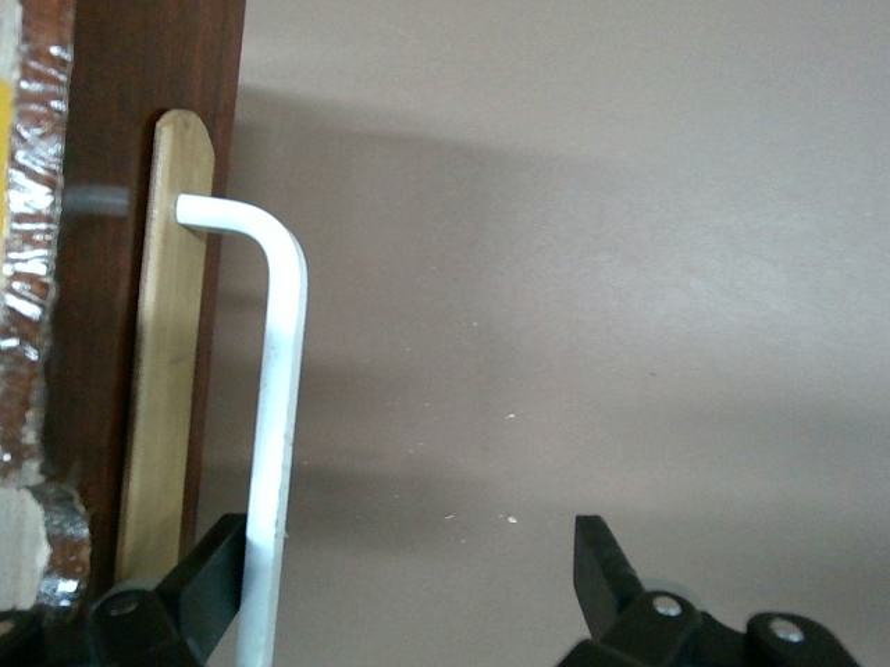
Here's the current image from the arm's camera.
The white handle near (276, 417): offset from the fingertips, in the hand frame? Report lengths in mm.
32 millimetres to the left, 46 millimetres up, 29 millimetres back
